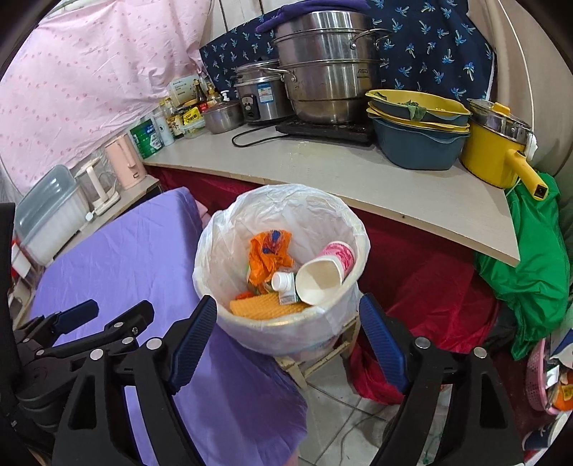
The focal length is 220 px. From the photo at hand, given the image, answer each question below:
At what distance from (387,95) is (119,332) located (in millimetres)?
617

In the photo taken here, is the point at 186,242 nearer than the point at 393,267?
Yes

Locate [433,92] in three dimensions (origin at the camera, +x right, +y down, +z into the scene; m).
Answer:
(0.460, -0.468, 0.468)

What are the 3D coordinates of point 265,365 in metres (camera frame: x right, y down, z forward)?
(-0.052, 0.281, 0.444)

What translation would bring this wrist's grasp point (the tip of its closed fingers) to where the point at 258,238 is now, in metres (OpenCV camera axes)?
(-0.043, -0.040, 0.179)

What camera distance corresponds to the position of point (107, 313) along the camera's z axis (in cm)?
29.2

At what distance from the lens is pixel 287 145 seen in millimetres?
561

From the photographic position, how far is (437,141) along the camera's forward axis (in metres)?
0.30

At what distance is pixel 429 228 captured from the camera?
280 mm

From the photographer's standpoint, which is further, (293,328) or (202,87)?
(202,87)

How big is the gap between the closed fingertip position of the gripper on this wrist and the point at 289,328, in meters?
0.11

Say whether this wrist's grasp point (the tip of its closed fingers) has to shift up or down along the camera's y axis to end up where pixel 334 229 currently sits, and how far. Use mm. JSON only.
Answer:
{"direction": "up", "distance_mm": 56}

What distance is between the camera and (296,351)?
31.0 centimetres

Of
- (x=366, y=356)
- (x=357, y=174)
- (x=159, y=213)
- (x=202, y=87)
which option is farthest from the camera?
(x=202, y=87)

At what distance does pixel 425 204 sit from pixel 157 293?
1.517ft

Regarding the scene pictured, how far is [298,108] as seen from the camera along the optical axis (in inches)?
21.02

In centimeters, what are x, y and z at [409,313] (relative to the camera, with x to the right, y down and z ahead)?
(33.4, 19.9, 52.2)

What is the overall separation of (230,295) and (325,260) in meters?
0.19

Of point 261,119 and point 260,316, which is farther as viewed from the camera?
point 261,119

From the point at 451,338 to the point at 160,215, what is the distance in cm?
82.2

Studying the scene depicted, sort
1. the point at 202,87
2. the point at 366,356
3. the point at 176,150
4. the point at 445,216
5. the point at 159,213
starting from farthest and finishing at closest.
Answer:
1. the point at 202,87
2. the point at 176,150
3. the point at 366,356
4. the point at 159,213
5. the point at 445,216

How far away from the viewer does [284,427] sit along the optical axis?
9.45 inches

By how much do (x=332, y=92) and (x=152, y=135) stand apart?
902 mm

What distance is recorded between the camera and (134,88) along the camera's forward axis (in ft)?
2.40

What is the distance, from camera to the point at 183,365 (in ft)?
0.23

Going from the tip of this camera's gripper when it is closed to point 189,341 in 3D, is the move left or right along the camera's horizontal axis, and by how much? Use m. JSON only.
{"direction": "left", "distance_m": 0.043}

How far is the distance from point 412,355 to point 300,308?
251 millimetres
